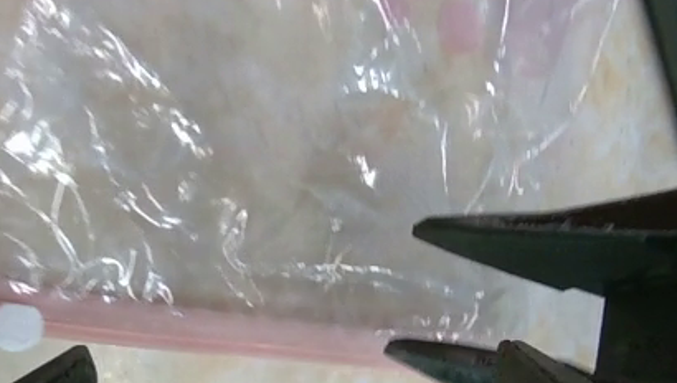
Q1. What's the distance to point x=42, y=179 from the camera position? Answer in a sentence.
A1. The distance between the lens and point x=42, y=179 is 21.7 cm.

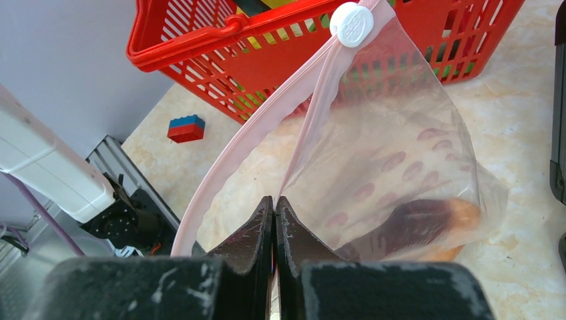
Q2. What's the distance to point x=165, y=121 from the camera position? Answer in a sentence.
A2. The distance between the lens and point x=165, y=121 is 63.5 cm.

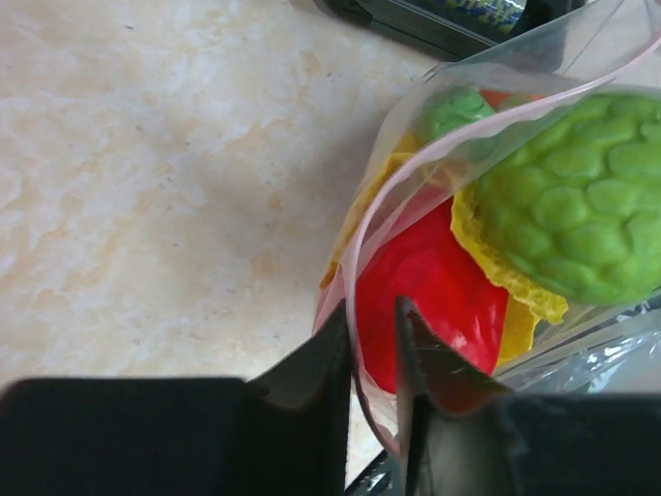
Q3. What's the distance to point x=641, y=273 from the camera position? Answer in a sentence.
A3. The distance between the lens and point x=641, y=273 is 13.5 cm.

